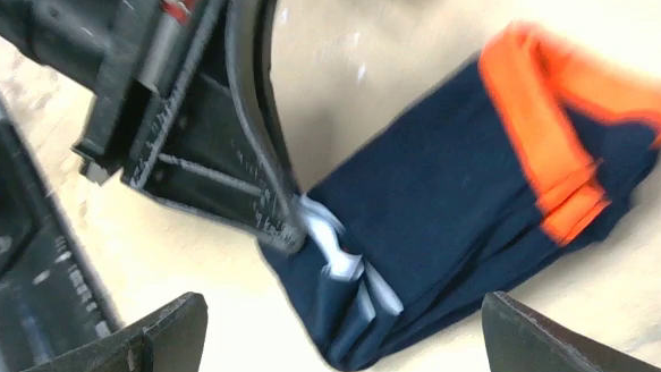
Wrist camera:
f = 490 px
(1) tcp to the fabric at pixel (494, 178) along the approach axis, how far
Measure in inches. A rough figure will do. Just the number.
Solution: 3
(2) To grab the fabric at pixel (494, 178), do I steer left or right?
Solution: right
